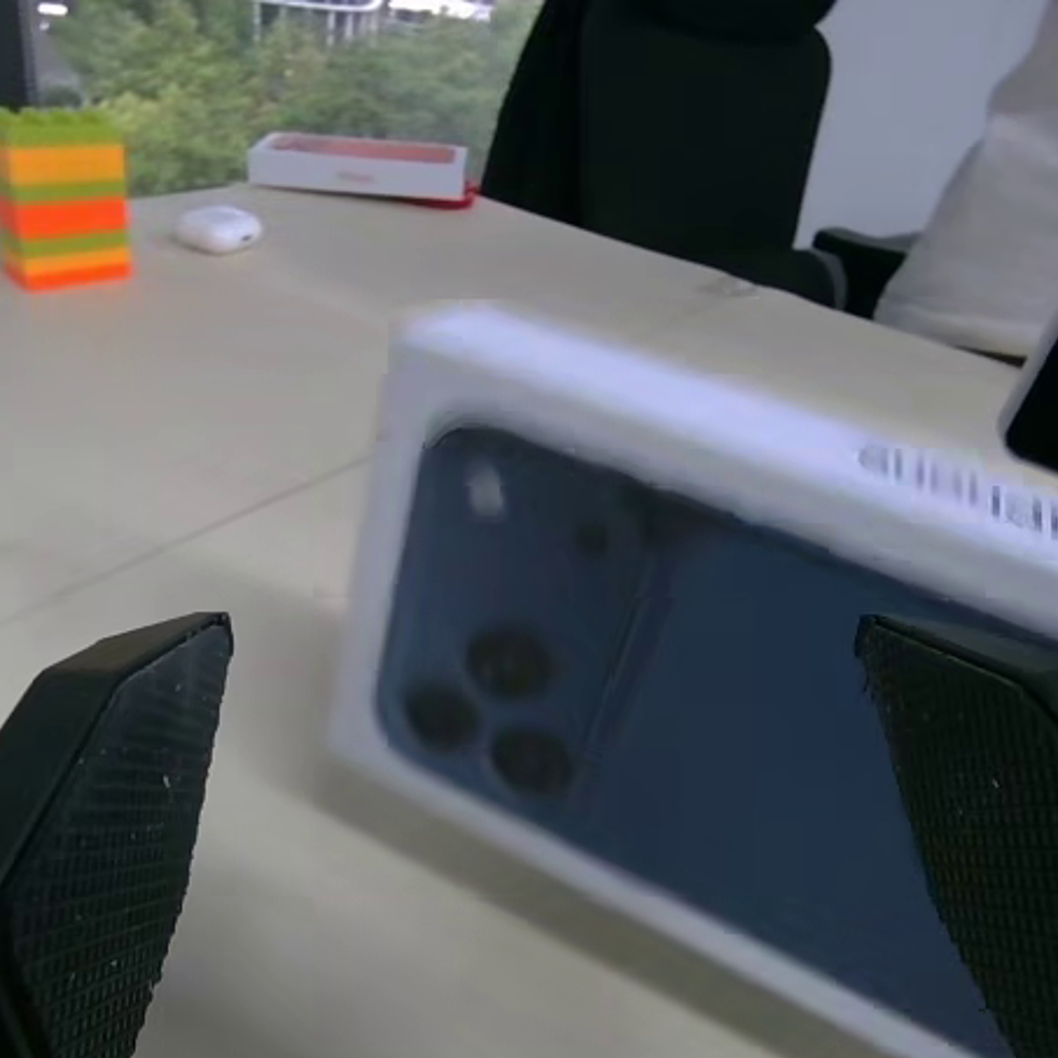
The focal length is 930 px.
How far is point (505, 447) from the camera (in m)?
0.155
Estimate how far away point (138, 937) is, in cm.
7.6
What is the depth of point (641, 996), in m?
0.197
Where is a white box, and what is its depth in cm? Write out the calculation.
Location: (346, 164)
Opposite edges: (248, 157), (465, 174)
Size in pixels = sqrt((465 - 248)**2 + (174 - 157)**2) = 218 px
Actual size ~ 16.4 cm
Distance from the camera = focal length * actual size / size in pixels = 930 * 16.4 / 218 = 70.0 cm
